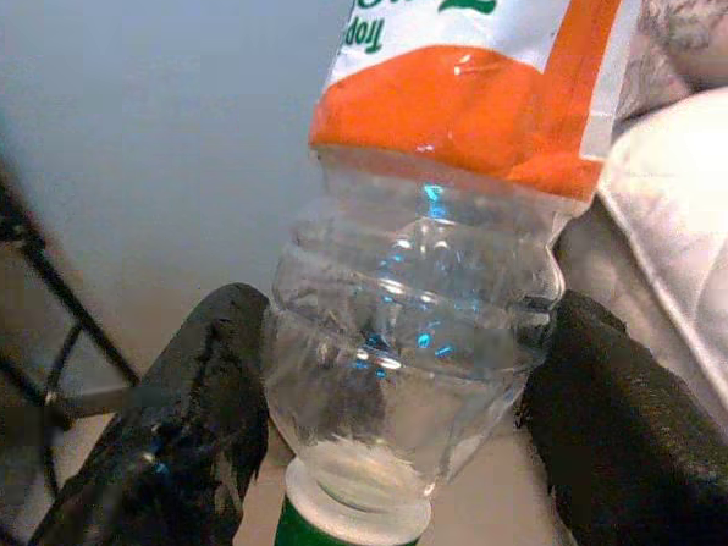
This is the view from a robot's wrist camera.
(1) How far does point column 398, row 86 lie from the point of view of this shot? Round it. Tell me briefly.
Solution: Maybe 6 cm.
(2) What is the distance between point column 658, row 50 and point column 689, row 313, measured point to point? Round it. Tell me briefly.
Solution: Somewhere around 24 cm.
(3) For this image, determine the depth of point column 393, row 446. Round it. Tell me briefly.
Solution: Maybe 8 cm.
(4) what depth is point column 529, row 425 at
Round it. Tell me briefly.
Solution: About 9 cm from the camera.
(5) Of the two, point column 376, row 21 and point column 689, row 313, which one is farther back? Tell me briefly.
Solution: Point column 689, row 313.
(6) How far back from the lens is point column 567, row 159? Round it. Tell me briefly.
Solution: About 7 cm from the camera.
